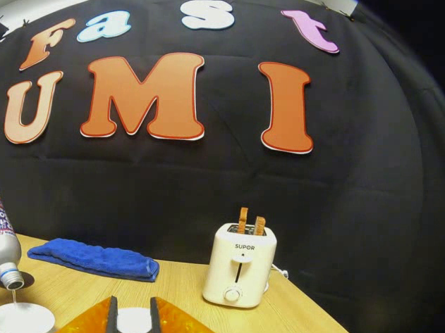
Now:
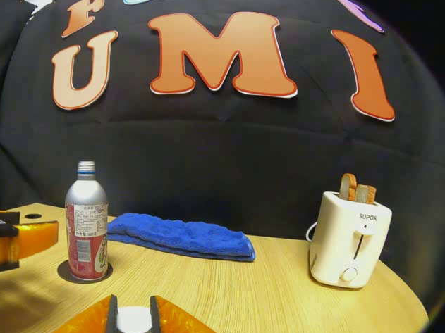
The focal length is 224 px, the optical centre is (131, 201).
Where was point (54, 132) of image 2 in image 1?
[2, 163]
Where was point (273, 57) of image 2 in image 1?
[187, 101]
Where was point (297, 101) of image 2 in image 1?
[204, 142]
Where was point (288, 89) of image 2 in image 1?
[196, 131]
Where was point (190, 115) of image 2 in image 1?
[110, 156]
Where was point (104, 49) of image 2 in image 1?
[49, 88]
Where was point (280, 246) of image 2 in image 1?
[182, 269]
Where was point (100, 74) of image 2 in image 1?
[43, 113]
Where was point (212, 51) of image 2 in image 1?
[135, 96]
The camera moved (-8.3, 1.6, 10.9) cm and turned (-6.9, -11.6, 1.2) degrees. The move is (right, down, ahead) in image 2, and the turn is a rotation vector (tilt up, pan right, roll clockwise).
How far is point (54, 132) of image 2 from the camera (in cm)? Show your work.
In image 1: (2, 163)
Lens distortion: too large to triangulate
Depth ≈ 73.3 cm
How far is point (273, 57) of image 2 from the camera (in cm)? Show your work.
In image 1: (187, 101)
Lens distortion: too large to triangulate
Depth ≈ 32.9 cm
